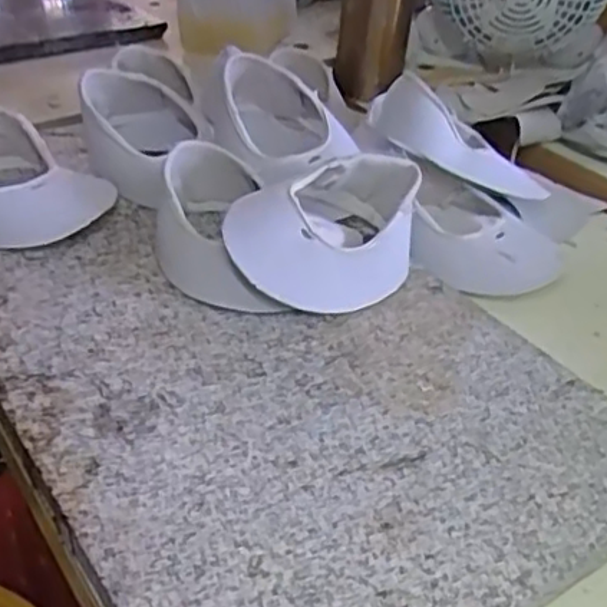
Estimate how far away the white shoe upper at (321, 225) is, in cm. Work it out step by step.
Edges: (221, 234), (411, 234)
Physical span ≈ 13.4 cm
Apparent span = 411 - 221 = 190 px
Focal length ≈ 810 px
Distance from the camera = focal length × physical span / apparent span = 810 × 13.4 / 190 = 57.1 cm
